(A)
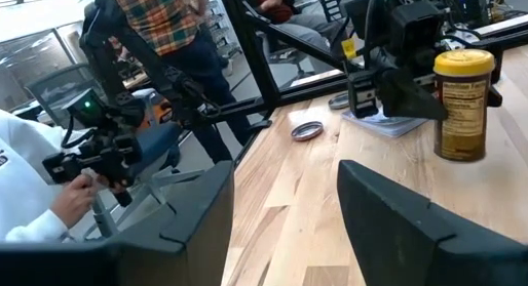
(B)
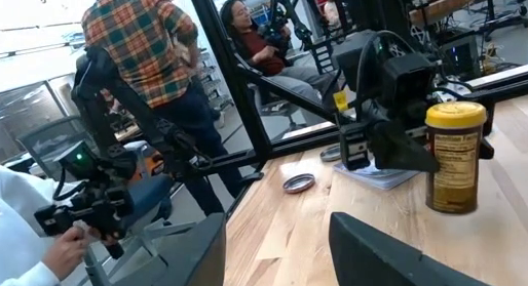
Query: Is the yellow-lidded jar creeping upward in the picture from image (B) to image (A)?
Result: Yes
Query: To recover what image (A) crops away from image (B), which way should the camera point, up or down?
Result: Up
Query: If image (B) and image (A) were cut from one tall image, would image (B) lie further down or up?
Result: Up
